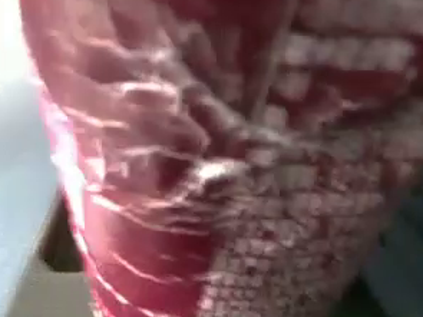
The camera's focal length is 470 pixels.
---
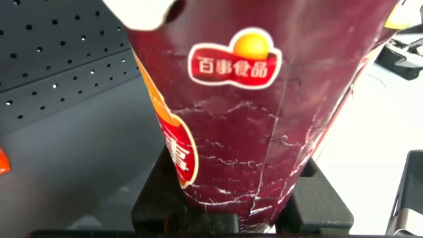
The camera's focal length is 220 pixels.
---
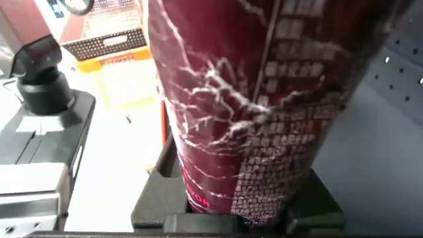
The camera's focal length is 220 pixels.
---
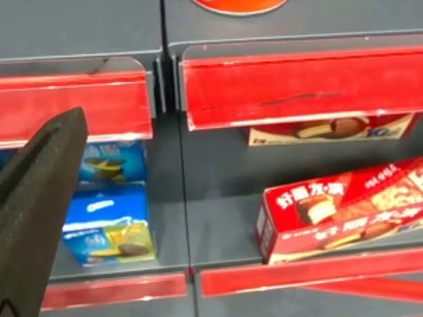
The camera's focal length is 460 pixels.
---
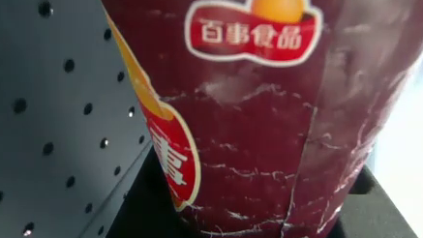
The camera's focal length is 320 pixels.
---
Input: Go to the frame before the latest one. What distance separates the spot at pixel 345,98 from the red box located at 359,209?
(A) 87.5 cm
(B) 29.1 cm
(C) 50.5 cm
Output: B
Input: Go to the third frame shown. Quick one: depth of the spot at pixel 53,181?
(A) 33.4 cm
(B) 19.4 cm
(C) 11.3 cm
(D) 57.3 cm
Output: A
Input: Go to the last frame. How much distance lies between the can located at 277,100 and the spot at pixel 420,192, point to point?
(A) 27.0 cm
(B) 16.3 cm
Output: A
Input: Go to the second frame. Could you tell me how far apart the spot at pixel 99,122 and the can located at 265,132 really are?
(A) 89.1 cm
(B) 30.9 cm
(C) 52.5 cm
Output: B
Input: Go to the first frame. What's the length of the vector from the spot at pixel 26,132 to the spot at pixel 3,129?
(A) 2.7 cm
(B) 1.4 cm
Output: B
